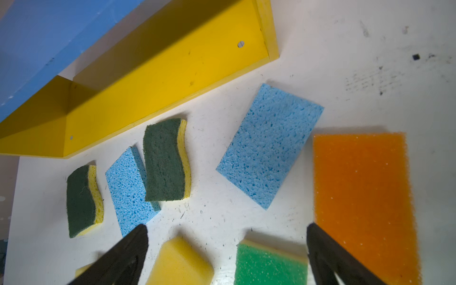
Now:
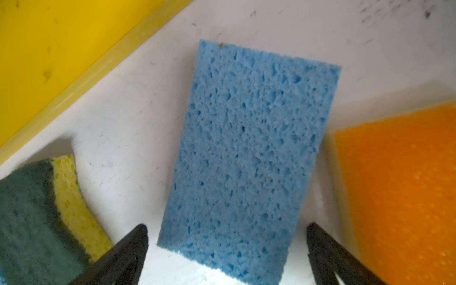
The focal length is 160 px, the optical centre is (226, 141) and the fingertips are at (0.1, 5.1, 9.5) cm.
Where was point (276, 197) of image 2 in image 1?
[279, 160]
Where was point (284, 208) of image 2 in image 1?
[281, 166]
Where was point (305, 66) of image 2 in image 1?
[307, 103]
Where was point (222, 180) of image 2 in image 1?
[255, 146]
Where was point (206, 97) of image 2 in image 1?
[258, 107]
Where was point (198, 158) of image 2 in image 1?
[247, 133]
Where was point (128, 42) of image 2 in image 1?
[230, 76]
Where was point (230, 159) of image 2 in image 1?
[262, 137]
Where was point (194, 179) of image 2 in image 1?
[242, 142]
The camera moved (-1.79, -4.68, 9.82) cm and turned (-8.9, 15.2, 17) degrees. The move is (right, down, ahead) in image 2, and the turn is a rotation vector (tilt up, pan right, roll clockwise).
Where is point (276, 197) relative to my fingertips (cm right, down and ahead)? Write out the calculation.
In image 1: (279, 160)
Lens distortion: small
With the camera's turn undone = (279, 160) rotated by (8.9, -15.2, -17) degrees = (235, 126)
Disparity in y = 126 − 197 = -71 px
Pixels from centre = 126 − 141 = -15 px
Depth = (focal length × move down − pixels from centre × move ahead) ÷ disparity = (160 × (-4.68) − (-15) × 9.82) ÷ (-71) = (-748.8 − (-147.3)) ÷ (-71) = -601.5 ÷ (-71) = 8.5 cm
Right of the camera ≈ 2.6 cm
Down from the camera ≈ 2.8 cm
Offset = (right, down, depth) − fingertips = (2.6, 2.8, 8.5) − (0.1, 5.1, 9.5) = (2.5, -2.3, -1.0) cm
Between the fingers? no
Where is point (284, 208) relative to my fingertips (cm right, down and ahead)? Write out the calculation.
In image 1: (281, 166)
Lens distortion: small
With the camera's turn undone = (281, 166) rotated by (8.9, -15.2, -17) degrees = (238, 130)
Disparity in y = 130 − 208 = -78 px
Pixels from centre = 130 − 141 = -11 px
Depth = (focal length × move down − pixels from centre × move ahead) ÷ disparity = (160 × (-4.68) − (-11) × 9.82) ÷ (-78) = (-748.8 − (-108.02)) ÷ (-78) = -640.78 ÷ (-78) = 8.2 cm
Right of the camera ≈ 3.0 cm
Down from the camera ≈ 3.2 cm
Offset = (right, down, depth) − fingertips = (3.0, 3.2, 8.2) − (0.1, 5.1, 9.5) = (2.9, -1.9, -1.3) cm
Between the fingers? no
